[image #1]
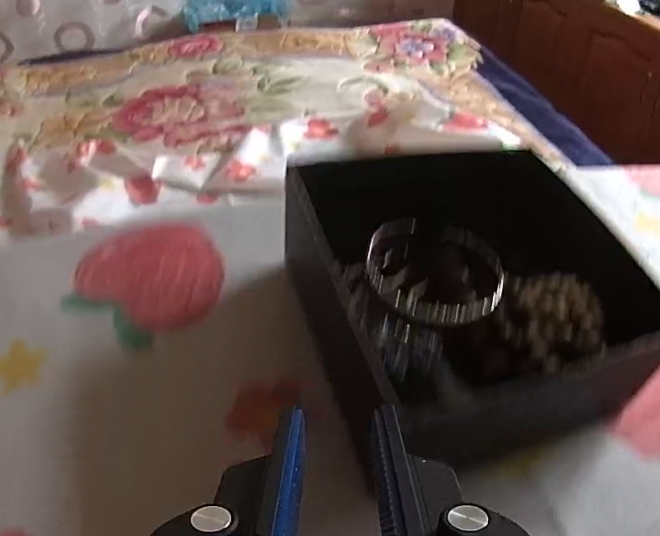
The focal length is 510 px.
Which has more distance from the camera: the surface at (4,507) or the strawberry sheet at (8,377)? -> The strawberry sheet at (8,377)
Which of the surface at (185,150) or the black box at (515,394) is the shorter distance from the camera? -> The black box at (515,394)
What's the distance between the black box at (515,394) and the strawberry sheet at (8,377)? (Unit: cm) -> 20.0cm
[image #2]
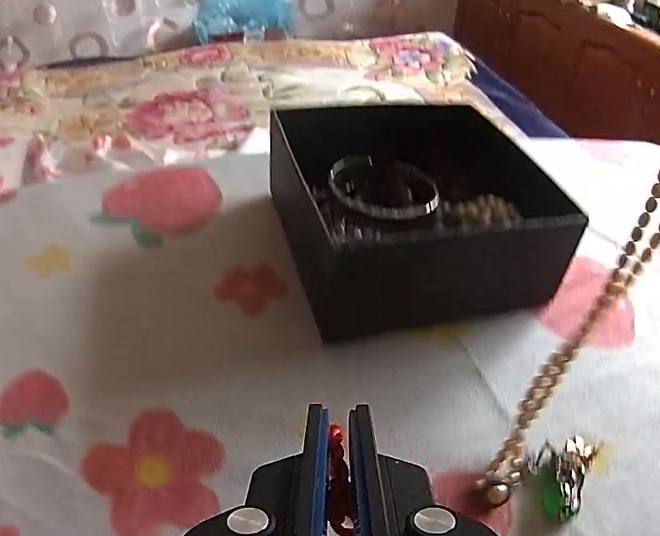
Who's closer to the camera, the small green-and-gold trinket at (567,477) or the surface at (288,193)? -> The small green-and-gold trinket at (567,477)
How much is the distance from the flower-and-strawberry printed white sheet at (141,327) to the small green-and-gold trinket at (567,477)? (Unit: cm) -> 19.5cm
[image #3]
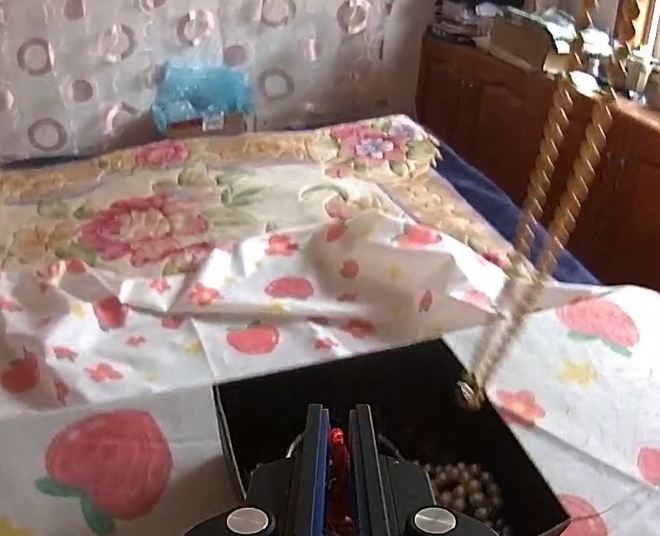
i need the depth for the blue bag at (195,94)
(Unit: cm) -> 184.4cm
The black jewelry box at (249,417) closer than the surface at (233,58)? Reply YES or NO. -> YES
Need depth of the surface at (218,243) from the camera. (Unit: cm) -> 94.7cm
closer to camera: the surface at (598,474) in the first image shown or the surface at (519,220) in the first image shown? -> The surface at (598,474) in the first image shown
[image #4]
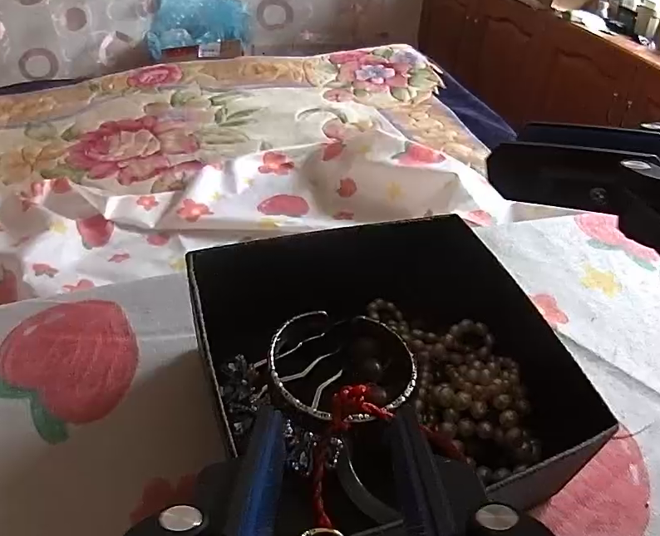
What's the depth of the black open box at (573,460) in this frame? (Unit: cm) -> 15.3cm
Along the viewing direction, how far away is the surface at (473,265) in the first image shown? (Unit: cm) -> 22.0cm
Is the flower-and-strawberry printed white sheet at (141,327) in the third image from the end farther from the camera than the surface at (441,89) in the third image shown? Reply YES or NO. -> NO
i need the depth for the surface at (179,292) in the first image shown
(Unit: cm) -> 23.1cm
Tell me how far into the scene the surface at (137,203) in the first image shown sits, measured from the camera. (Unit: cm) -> 70.4cm
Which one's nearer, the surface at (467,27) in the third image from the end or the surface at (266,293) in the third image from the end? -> The surface at (266,293) in the third image from the end
